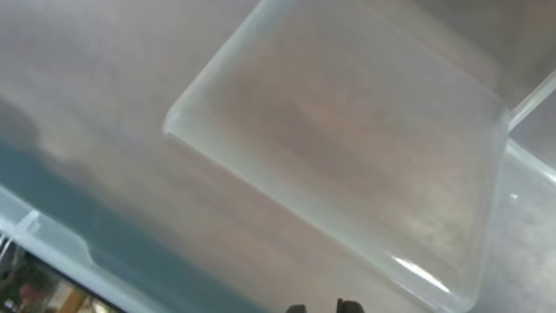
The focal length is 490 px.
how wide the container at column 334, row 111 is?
It's about 0.14 m across.
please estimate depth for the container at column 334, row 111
About 0.22 m from the camera.
